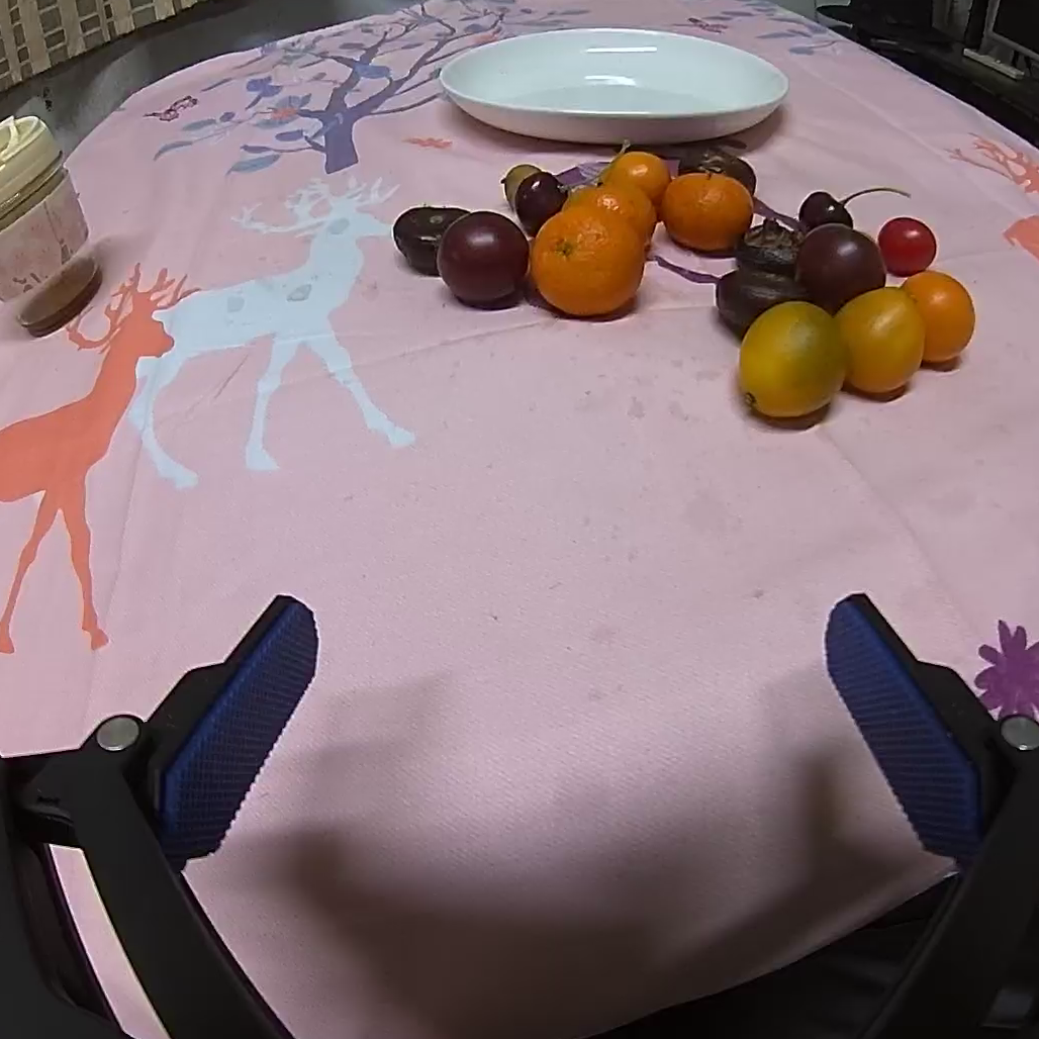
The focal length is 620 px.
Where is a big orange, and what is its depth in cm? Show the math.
Position in the image: (587, 259)
Edges: (531, 261), (645, 261)
Size in pixels = 645 - 531 = 114 px
Actual size ~ 4.5 cm
Distance = focal length * actual size / size in pixels = 620 * 4.5 / 114 = 24.5 cm
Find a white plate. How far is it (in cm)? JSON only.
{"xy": [576, 86], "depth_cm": 44.6}
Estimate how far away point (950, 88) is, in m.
0.944
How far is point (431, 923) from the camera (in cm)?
10.5
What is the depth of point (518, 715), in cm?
14.3
